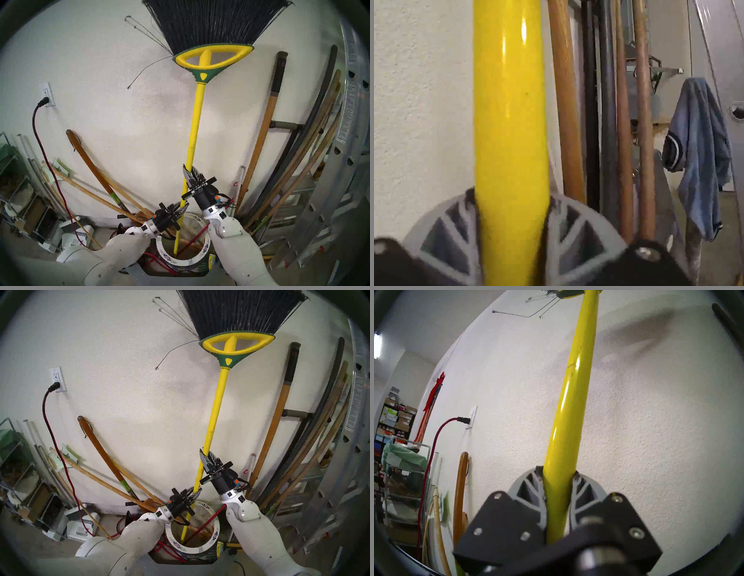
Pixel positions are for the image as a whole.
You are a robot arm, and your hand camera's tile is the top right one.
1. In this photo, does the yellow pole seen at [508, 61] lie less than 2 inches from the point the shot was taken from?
no
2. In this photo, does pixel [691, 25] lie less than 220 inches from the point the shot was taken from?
yes
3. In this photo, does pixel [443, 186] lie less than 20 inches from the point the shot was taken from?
yes
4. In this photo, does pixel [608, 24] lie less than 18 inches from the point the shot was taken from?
no
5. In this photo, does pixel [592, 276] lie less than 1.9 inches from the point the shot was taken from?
no
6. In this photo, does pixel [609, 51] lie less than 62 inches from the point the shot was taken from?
yes
